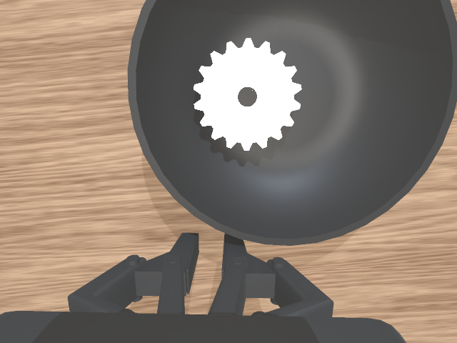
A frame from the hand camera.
(1) whats the distance gripper tips -> the bowl at (340, 127)
Tell me briefly.
Solution: About 8.1 centimetres straight-line.
(2) how far ahead of the gripper tips is the spot at pixel (134, 192) along its axis
Tell me briefly.
Solution: Roughly 1.3 centimetres ahead of the tips.
(3) How far does the gear at (255, 77) sit to either side of the jaws? Tell me briefly.
Solution: For the gear at (255, 77): 1.9 centimetres to the right.
(4) lateral offset of the spot at pixel (123, 46) from the gripper fingers? Tell me briefly.
Solution: 4.0 centimetres to the left, roughly.
